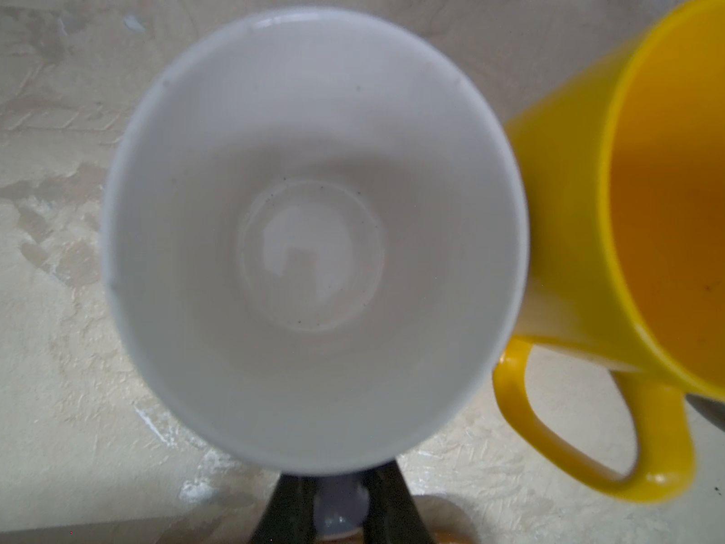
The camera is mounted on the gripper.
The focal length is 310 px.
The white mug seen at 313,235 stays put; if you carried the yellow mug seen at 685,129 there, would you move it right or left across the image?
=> Left
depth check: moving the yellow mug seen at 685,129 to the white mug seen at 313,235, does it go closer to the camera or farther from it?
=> Farther
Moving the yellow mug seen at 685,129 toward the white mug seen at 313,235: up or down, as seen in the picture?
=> Down
